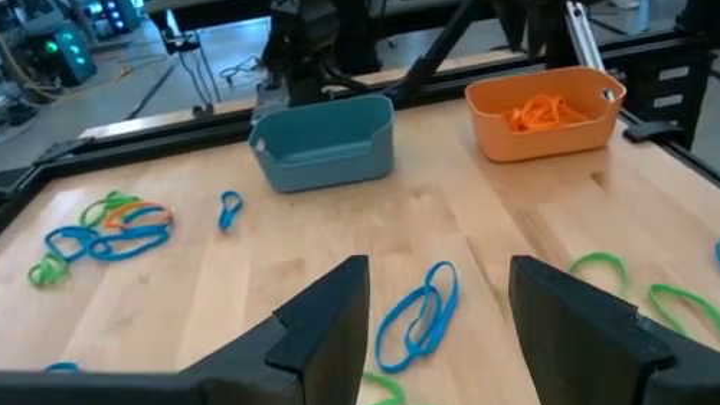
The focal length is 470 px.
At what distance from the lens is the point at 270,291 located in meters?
0.39

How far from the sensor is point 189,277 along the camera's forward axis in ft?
1.39

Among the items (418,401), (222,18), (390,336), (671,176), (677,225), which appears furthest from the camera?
(222,18)

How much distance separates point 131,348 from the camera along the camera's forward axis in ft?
1.20

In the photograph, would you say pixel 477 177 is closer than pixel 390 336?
No

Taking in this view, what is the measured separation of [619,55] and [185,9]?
2.637 feet

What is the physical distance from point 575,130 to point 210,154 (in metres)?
0.45

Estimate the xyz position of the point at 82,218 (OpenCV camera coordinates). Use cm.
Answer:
(-30.7, 1.8, 54.5)

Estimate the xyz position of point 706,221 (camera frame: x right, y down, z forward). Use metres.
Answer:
(0.282, 0.015, 0.354)

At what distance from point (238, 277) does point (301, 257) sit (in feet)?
0.18

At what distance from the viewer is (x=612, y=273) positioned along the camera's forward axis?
0.33 metres

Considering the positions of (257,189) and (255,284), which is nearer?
(255,284)

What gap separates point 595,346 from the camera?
0.07 metres

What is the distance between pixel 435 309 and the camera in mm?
329

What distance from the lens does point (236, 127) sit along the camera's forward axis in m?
0.66

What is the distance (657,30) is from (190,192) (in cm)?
71.1

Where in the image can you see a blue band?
[419, 316]

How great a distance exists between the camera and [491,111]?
1.762ft
